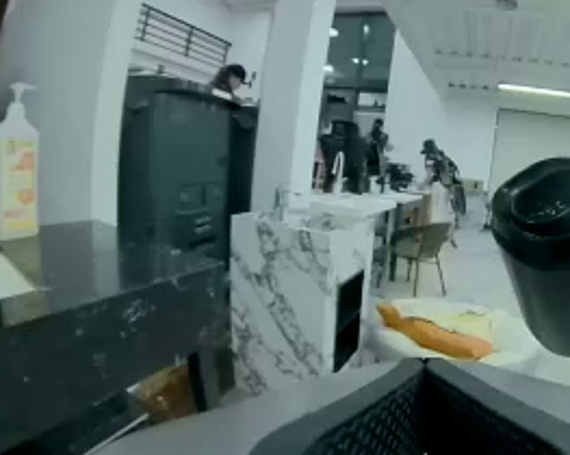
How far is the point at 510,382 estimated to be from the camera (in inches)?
2.99

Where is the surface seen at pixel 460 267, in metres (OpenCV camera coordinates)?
(1.809, 0.467, 3.120)

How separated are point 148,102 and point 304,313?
101.0 cm

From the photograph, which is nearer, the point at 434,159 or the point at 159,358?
the point at 159,358

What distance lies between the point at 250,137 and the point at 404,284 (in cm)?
182.7

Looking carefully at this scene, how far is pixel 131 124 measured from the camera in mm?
1340

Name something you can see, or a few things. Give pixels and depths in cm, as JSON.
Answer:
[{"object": "coffee cup", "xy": [560, 256], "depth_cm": 11.2}]

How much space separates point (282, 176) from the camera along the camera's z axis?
169.4 centimetres

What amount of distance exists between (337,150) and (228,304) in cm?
170.2

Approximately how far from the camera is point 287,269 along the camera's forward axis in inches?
50.00

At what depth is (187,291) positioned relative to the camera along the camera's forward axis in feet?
1.93

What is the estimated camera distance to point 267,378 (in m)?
1.43

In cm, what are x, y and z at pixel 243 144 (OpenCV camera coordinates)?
(-24.5, -46.5, 191.2)

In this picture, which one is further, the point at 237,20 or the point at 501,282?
the point at 237,20

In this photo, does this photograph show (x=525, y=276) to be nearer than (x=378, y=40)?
Yes

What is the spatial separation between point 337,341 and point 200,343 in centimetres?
83.0

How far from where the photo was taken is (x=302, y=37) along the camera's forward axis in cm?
154.2

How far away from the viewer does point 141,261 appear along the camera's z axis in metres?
0.63
